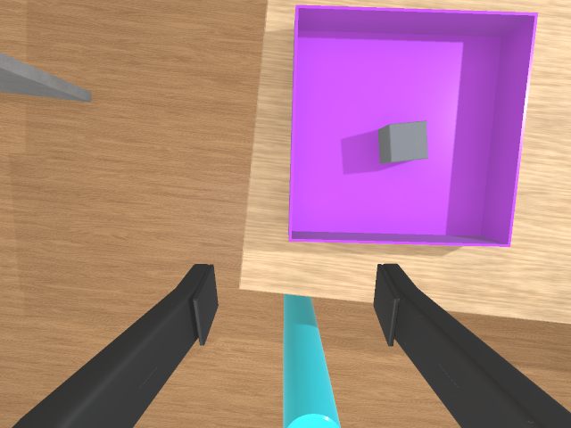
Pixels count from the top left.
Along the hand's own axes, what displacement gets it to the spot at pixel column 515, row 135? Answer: 271 millimeters to the right, 31 millimeters up and 278 millimeters forward
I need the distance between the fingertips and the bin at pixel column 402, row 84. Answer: About 378 millimeters
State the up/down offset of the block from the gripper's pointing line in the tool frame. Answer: 24 millimeters up
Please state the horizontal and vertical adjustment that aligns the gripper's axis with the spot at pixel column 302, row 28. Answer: 8 millimeters to the right and 159 millimeters up
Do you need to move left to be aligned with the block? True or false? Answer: False
